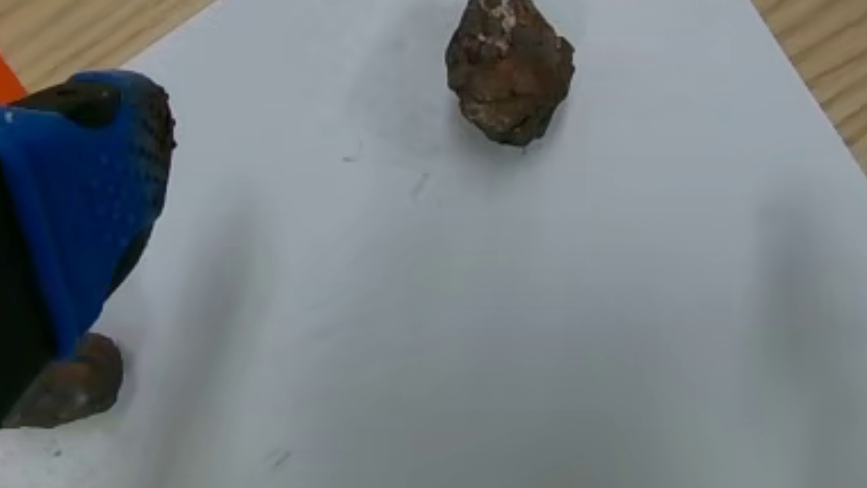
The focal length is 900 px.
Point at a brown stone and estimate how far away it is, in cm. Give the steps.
Position in the image: (507, 62)
Edge pixels: (478, 128), (538, 8)
Span in the image = √((538 - 478)² + (128 - 8)²) = 134 px
True span ≈ 2.3 cm
Distance = focal length × true span / span in the image = 900 × 2.3 / 134 = 15.4 cm
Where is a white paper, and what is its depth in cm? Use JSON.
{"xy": [464, 418], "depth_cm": 16.6}
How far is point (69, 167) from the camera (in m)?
0.090
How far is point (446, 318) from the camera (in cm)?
16.5
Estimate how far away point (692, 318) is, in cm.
16.8
